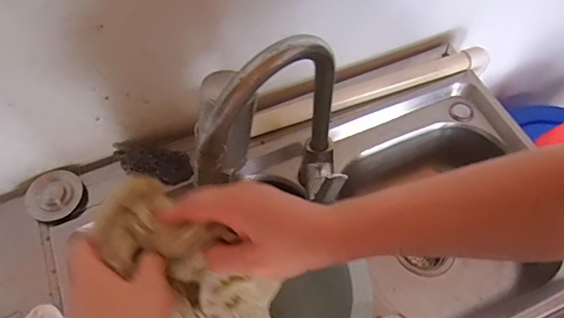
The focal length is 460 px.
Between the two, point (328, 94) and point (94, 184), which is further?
point (94, 184)

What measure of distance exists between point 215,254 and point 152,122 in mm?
422

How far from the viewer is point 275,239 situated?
33.0 centimetres

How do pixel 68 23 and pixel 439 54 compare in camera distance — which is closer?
pixel 68 23

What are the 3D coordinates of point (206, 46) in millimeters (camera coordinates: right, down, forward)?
(-106, -156, 635)

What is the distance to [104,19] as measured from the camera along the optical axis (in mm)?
545

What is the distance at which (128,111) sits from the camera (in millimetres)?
679

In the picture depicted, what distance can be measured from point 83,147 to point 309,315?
17.78 inches

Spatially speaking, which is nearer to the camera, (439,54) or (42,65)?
(42,65)

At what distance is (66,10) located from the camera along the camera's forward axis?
52.3 cm

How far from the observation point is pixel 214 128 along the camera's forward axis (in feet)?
1.348

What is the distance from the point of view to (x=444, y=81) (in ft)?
2.605

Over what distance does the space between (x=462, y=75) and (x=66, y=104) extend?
0.638 meters

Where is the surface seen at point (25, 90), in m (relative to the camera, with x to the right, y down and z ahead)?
(-0.327, -0.088, 0.581)

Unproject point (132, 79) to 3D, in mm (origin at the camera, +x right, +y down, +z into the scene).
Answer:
(-207, -110, 628)

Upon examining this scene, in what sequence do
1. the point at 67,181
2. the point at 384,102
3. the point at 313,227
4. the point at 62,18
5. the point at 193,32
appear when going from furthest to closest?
the point at 384,102 > the point at 67,181 > the point at 193,32 > the point at 62,18 > the point at 313,227

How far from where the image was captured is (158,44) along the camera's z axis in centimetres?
59.6

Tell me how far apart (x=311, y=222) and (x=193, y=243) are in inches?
3.70

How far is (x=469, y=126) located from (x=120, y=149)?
23.10 inches

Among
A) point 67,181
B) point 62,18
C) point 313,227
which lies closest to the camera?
point 313,227

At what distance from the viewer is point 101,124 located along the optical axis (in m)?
0.681

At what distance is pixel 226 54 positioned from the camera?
67.0 centimetres

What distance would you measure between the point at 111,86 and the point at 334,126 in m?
0.360
